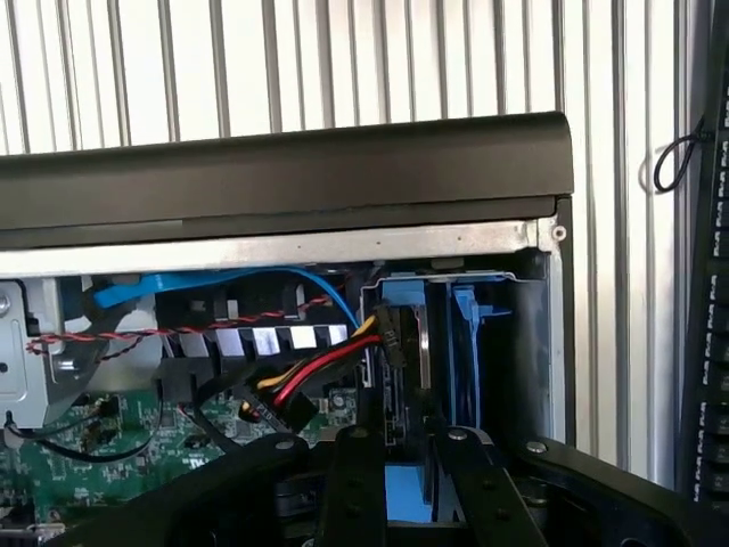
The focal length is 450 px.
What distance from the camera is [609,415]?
1.086 ft

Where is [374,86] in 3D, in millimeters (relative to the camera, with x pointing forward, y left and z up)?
(327, -7, 141)

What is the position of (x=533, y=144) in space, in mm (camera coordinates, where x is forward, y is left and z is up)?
(150, -57, 45)

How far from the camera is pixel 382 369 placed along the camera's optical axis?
0.604 feet

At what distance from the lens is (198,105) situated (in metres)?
0.339

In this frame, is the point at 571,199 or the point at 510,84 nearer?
the point at 571,199

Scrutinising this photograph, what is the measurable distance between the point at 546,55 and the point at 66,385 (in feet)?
1.255

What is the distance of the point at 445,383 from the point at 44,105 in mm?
368

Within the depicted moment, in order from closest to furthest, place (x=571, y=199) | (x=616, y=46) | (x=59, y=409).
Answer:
1. (x=571, y=199)
2. (x=59, y=409)
3. (x=616, y=46)

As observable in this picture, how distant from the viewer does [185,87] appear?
33.8 cm

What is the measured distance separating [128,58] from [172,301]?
0.721 ft

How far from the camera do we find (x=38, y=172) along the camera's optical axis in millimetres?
170

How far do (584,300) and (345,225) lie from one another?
0.235 m

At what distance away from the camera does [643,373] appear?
1.065ft

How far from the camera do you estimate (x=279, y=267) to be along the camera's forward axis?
7.15 inches

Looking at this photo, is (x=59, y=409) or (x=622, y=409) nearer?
(x=59, y=409)

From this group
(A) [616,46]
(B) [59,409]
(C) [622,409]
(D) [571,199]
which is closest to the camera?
(D) [571,199]

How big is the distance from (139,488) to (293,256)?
0.958 ft

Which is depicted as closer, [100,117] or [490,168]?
[490,168]

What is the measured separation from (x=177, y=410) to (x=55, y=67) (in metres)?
0.281

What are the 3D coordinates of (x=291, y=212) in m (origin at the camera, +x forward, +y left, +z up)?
(0.161, 0.026, 0.024)

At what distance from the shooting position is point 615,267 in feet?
1.052

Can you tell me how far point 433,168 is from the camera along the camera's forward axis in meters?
0.153
